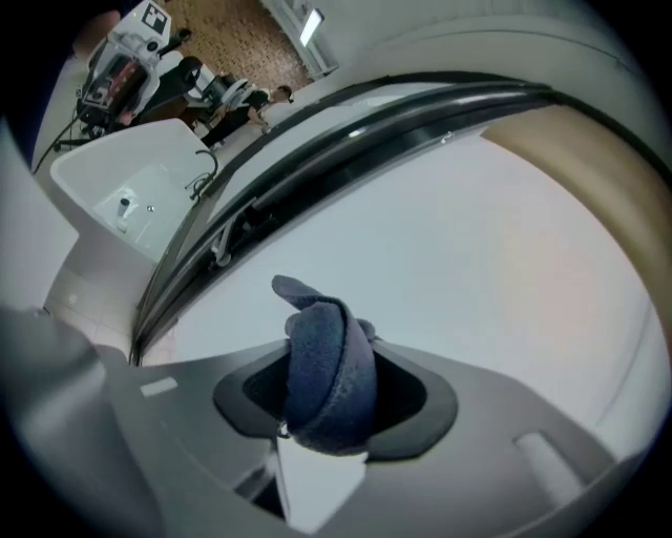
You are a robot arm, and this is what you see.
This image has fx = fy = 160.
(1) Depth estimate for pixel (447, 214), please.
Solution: In this image, the depth of pixel (447, 214) is roughly 165 millimetres.
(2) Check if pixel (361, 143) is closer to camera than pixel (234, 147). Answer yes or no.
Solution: Yes.
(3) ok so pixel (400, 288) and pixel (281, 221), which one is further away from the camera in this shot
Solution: For pixel (400, 288) versus pixel (281, 221), the deeper object is pixel (281, 221).
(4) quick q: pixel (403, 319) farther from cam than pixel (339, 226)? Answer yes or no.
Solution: No.
